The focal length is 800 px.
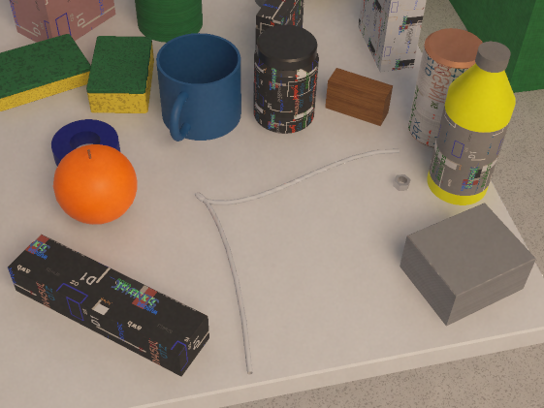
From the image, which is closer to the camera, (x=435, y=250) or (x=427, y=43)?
(x=435, y=250)

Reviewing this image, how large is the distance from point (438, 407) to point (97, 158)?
0.928m

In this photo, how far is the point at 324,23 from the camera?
1046 millimetres

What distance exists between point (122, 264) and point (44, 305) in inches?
3.19

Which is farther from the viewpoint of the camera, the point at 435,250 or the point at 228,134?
the point at 228,134

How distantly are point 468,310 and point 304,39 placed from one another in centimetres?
33.1

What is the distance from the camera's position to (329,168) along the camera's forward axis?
86.7 cm

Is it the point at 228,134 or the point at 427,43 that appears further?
the point at 228,134

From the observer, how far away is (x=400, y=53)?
967 millimetres

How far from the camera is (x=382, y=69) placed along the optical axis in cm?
97.9

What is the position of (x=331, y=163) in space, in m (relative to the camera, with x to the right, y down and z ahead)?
(0.065, -0.045, 0.876)

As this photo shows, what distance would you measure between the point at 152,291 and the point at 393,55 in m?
0.441

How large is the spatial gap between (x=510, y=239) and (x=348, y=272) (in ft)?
0.516

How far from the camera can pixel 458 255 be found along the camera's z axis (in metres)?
0.731

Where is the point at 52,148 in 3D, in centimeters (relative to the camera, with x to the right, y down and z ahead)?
(-22.9, -5.8, 85.3)

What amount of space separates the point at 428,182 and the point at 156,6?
392 mm

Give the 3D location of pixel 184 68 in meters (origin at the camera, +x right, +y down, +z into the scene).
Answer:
(-0.099, -0.155, 0.922)

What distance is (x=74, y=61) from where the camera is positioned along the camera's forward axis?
94.1 centimetres

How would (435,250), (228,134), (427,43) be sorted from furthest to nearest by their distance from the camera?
(228,134) → (427,43) → (435,250)

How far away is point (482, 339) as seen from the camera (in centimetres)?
73.0

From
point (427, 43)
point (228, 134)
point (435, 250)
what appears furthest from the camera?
point (228, 134)

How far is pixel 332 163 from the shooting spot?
2.853 feet

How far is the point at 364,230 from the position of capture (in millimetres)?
813
